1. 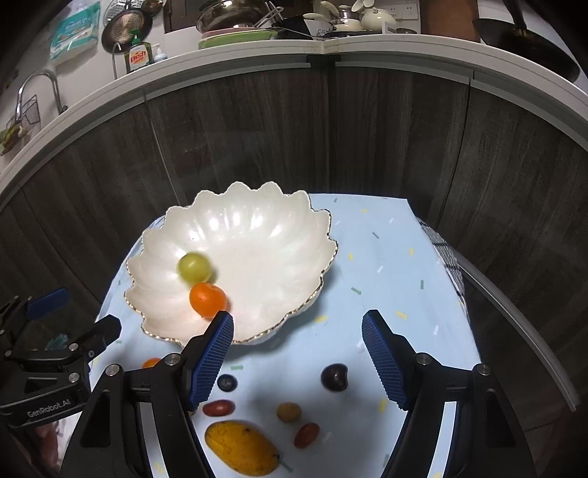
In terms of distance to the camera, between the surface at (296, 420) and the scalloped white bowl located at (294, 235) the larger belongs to the scalloped white bowl located at (294, 235).
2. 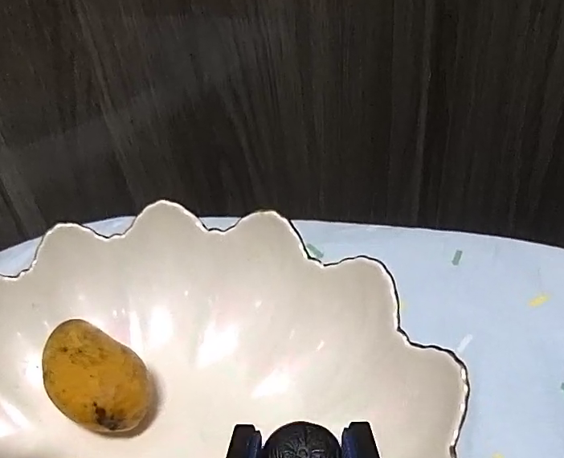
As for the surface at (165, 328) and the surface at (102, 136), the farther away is the surface at (102, 136).
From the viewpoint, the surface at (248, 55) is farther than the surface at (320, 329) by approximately 19.0 cm.
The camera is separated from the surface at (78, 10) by 33.7 cm.
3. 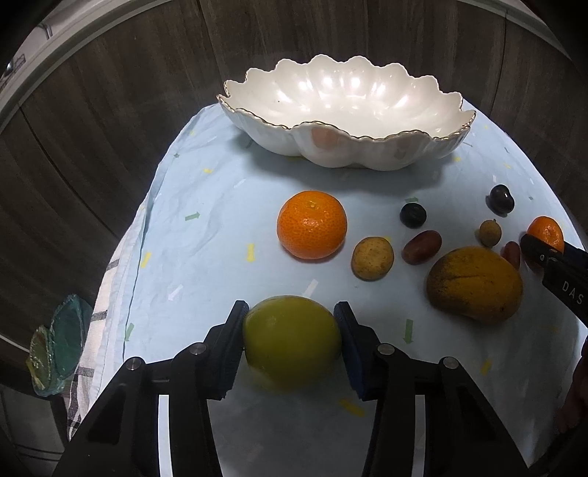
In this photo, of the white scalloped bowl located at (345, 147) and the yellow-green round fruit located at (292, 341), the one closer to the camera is the yellow-green round fruit.
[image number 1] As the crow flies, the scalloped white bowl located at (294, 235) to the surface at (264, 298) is 10.6 cm.
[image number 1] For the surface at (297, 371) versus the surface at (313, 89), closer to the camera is the surface at (297, 371).
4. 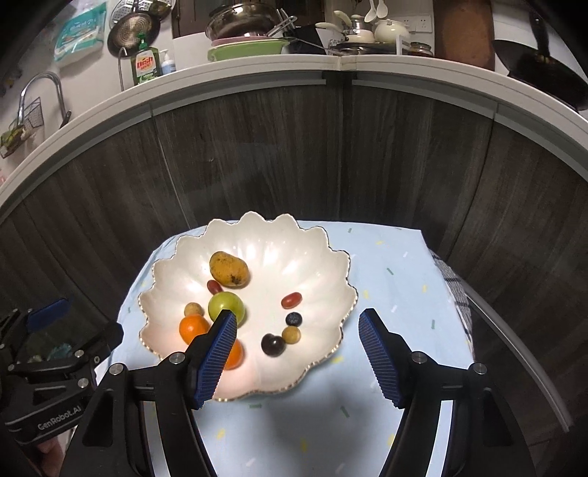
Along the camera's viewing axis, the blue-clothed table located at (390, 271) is 34.4 cm out.
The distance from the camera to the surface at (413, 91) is 29.6 cm.
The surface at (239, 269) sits 31.7 cm from the camera.
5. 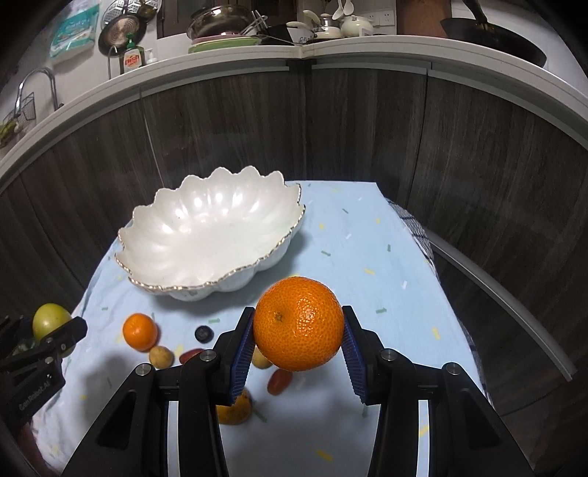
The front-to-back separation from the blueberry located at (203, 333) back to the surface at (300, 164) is 47.7 cm.
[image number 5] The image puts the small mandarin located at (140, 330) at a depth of 19.5 cm.
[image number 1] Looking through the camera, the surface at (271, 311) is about 26.1 cm away.
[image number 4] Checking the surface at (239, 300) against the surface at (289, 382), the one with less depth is the surface at (289, 382).
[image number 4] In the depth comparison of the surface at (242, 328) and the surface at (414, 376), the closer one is the surface at (414, 376).
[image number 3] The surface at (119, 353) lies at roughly 12.0 cm from the camera.
